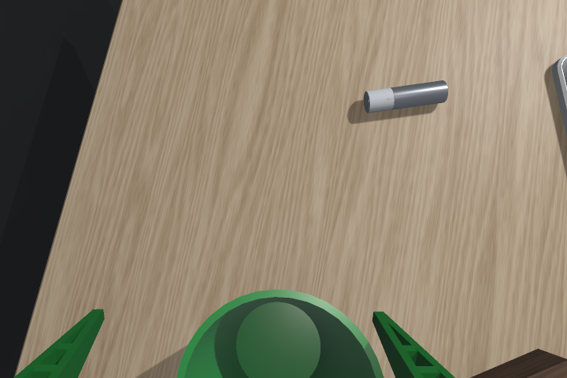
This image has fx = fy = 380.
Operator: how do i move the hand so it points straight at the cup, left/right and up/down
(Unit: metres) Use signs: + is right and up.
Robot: [+0.023, -0.064]
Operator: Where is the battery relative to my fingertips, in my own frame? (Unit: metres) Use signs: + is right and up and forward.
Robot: [+0.105, +0.076, +0.116]
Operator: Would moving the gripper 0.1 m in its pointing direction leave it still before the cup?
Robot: No.
